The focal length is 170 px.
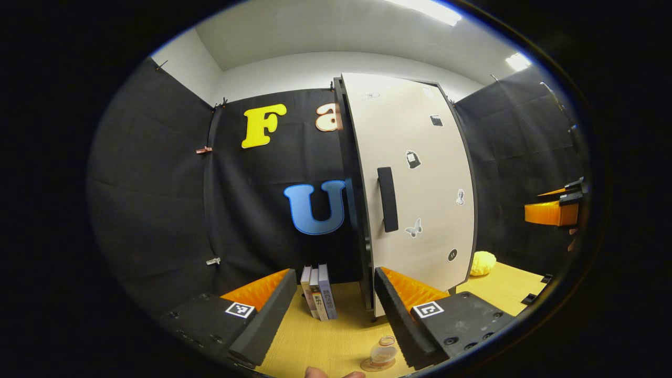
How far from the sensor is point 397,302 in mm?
80

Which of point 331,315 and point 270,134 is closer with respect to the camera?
point 331,315

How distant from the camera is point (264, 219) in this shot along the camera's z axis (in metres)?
0.80

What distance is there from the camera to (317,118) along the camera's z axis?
0.89 meters

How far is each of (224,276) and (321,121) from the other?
3.839 ft

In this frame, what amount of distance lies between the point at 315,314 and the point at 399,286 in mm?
604

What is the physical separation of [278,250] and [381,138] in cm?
77.7

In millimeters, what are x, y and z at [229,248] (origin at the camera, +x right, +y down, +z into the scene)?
(-591, 362, 754)

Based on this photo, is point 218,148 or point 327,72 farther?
point 327,72

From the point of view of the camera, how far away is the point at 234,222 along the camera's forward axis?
2.566 ft

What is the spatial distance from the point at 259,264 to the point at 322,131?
925mm

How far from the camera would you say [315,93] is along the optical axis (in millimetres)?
934

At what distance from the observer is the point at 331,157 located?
2.814 feet

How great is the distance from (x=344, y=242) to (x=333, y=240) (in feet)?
0.19

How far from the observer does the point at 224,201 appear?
782 millimetres

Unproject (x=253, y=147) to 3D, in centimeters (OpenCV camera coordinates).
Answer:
(-45.6, -27.2, 82.5)

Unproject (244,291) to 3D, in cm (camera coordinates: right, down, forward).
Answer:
(-6.8, 8.5, 9.0)

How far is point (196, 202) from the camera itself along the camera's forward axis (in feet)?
2.13

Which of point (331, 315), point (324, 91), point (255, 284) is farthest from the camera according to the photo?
point (324, 91)

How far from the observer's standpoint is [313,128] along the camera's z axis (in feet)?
2.89

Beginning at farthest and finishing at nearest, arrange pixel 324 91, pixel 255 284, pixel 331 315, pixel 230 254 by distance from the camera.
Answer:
pixel 324 91
pixel 230 254
pixel 331 315
pixel 255 284

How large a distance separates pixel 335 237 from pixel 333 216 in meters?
0.13
